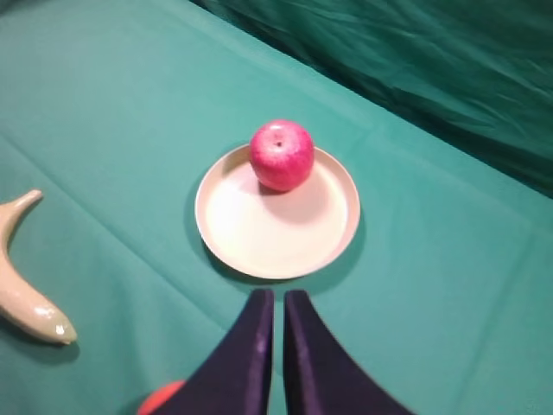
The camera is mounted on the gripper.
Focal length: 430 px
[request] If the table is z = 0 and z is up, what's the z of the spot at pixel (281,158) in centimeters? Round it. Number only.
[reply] 7
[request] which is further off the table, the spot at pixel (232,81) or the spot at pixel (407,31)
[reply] spot at pixel (407,31)
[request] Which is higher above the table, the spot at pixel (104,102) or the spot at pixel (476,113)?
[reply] spot at pixel (476,113)
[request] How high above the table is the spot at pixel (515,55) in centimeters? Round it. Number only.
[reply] 12
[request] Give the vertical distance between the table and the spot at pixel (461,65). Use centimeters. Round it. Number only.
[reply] 8
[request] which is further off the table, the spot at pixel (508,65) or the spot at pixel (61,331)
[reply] spot at pixel (508,65)
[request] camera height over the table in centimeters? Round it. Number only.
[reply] 42
